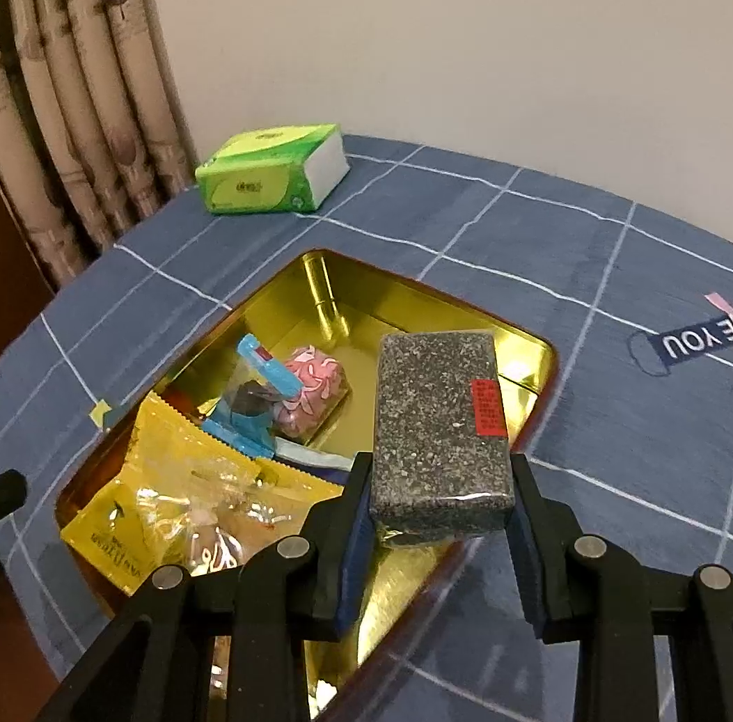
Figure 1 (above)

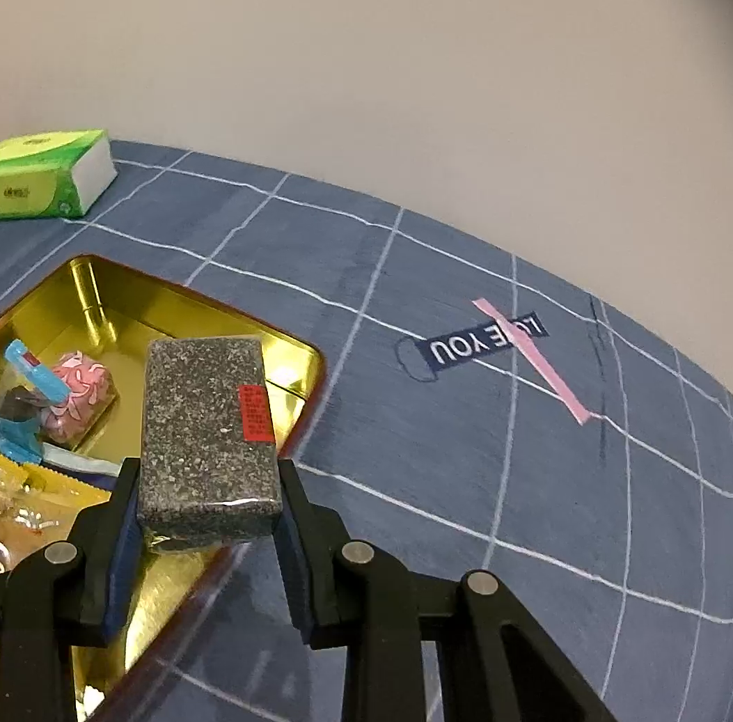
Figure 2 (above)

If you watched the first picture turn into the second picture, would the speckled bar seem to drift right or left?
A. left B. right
A.
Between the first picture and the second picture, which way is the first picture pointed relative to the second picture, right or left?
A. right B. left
B.
